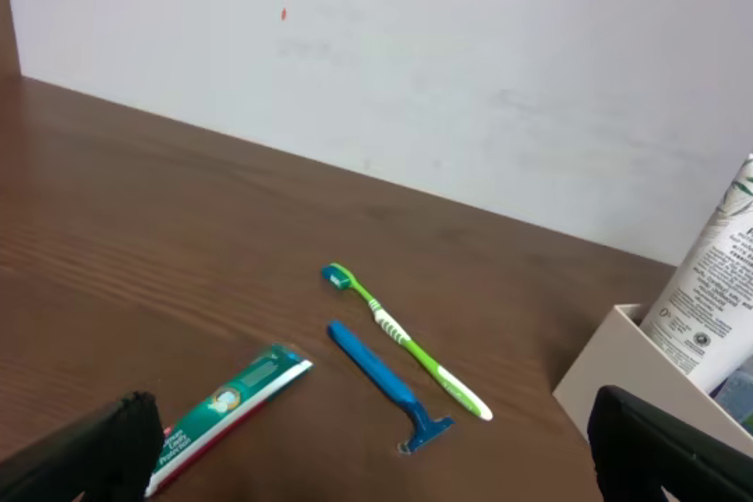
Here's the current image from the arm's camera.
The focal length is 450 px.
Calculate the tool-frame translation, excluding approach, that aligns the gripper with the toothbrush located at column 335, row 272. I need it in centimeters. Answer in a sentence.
In the tool frame, pointing the fingers straight at the toothbrush located at column 335, row 272 calls for a shift of 2.6 cm to the left and 12.0 cm down.
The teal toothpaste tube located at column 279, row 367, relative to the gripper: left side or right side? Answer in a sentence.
With respect to the fingers, the teal toothpaste tube located at column 279, row 367 is located on the left.
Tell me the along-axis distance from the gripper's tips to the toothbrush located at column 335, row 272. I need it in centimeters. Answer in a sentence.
Along the gripper's pointing direction, the toothbrush located at column 335, row 272 lies ahead of the fingertips by 28.1 cm.
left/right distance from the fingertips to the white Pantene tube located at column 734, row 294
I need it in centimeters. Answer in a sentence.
Taken left-right from the claw, the white Pantene tube located at column 734, row 294 is located 21.1 cm to the right.
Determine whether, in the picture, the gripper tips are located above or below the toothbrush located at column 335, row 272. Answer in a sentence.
The gripper tips appear below the toothbrush located at column 335, row 272 in the picture.
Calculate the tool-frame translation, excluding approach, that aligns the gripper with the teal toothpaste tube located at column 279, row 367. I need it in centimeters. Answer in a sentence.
In the tool frame, pointing the fingers straight at the teal toothpaste tube located at column 279, row 367 calls for a shift of 5.5 cm to the left and 12.5 cm down.
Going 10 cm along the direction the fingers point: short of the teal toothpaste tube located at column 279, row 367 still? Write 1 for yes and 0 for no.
1
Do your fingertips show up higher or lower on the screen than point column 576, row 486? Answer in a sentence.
In the image, the fingertips appear higher than point column 576, row 486.
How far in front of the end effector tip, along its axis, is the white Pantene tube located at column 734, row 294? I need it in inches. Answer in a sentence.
The axial distance from the jaws to the white Pantene tube located at column 734, row 294 is 5.9 in.
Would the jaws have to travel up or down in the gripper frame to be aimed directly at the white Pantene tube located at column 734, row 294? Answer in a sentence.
To aim directly at the white Pantene tube located at column 734, row 294, the end effector must shift, in its own frame, down.
